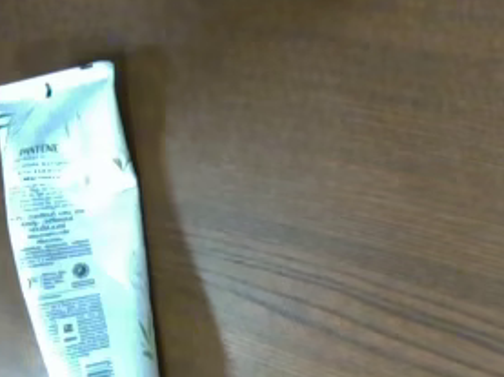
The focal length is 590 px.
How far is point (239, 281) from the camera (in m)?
0.303
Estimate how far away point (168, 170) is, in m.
0.310
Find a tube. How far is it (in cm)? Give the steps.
Location: (71, 181)
Endpoints: (21, 283), (146, 267)
Size in pixels = sqrt((146 - 21)^2 + (283 - 267)^2) = 126 px
True size ≈ 6.4 cm
Depth = focal length * true size / size in pixels = 590 * 6.4 / 126 = 30.0 cm
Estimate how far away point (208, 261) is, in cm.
30.9
